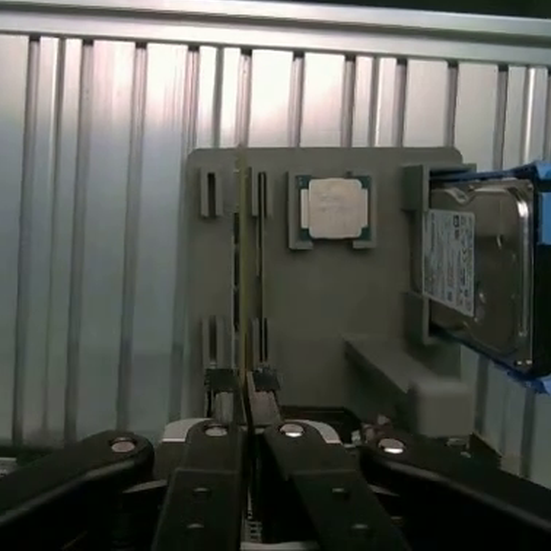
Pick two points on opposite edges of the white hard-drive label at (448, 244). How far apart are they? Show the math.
True size ~ 6.1 cm
Endpoints: (447, 305), (449, 211)
Size in the image = sqrt((449 - 447)**2 + (305 - 211)**2) = 94 px
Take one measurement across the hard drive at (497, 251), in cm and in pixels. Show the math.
True size ~ 10.6 cm
Endpoints: (492, 359), (502, 173)
Size in the image = sqrt((502 - 492)**2 + (359 - 173)**2) = 186 px
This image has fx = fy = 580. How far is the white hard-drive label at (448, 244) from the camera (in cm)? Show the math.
Depth = focal length * true size / size in the image = 580 * 6.1 / 94 = 37.6 cm
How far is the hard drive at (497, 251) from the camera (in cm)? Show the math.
Depth = focal length * true size / size in the image = 580 * 10.6 / 186 = 33.1 cm
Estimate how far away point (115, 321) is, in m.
0.44
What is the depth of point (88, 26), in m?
0.43
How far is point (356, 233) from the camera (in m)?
0.42
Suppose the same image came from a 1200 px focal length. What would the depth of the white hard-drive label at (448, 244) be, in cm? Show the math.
Depth = focal length * true size / size in the image = 1200 * 6.1 / 94 = 77.9 cm
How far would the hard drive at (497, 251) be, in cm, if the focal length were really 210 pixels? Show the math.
Depth = focal length * true size / size in the image = 210 * 10.6 / 186 = 12.0 cm
